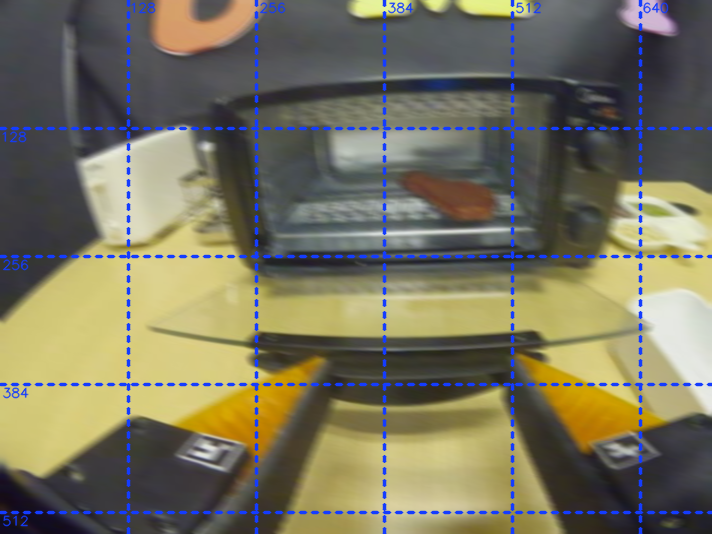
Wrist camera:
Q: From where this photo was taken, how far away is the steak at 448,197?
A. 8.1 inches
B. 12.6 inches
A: B.
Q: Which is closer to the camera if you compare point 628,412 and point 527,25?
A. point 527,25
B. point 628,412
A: B.
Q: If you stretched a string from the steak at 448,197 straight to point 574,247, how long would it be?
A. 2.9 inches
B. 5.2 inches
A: B.
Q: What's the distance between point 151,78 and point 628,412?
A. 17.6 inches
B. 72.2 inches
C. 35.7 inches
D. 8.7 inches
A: C.
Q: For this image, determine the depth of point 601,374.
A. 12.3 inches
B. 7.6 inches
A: B.
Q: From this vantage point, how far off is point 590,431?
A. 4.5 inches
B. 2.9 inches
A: B.
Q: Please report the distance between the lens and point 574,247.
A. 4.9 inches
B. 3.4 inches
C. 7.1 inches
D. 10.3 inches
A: D.
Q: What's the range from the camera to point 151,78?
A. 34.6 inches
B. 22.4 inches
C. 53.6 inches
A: B.
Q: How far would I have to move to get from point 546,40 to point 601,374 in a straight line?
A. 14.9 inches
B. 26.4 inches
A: B.
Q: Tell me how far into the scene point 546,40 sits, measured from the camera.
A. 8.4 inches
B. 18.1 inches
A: B.
